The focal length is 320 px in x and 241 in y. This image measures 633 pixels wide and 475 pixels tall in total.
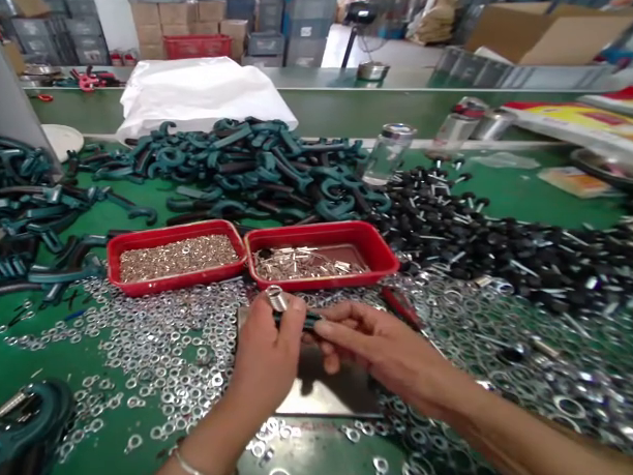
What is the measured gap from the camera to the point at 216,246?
52.6 centimetres

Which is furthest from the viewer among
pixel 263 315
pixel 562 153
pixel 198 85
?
pixel 562 153

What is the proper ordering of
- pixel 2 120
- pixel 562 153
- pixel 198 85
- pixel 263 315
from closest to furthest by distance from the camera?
pixel 263 315 < pixel 2 120 < pixel 198 85 < pixel 562 153

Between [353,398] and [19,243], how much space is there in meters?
0.583

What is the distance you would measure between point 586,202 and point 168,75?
110.5 cm

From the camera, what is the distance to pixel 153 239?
484mm

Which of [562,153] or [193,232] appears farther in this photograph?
[562,153]

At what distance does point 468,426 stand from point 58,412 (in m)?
0.349

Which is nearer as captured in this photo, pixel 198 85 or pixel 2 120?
pixel 2 120

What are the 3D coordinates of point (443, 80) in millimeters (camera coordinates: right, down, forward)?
(703, -1189, 1933)

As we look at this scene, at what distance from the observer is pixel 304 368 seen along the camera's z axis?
41.5 centimetres

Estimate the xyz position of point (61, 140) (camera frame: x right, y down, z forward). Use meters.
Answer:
(-0.741, -0.374, 0.753)

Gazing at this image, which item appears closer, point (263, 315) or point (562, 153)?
point (263, 315)

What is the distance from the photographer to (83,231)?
0.518 m

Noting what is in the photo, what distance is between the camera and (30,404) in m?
0.289

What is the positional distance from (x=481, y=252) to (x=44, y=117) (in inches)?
66.09

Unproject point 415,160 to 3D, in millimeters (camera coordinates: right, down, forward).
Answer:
(254, -278, 937)

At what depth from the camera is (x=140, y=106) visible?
63.5 cm

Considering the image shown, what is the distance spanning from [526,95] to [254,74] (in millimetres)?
1226

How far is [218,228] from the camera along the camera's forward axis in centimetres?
53.2

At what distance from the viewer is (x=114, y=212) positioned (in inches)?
22.54

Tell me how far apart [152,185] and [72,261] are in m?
0.300

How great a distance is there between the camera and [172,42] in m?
2.596
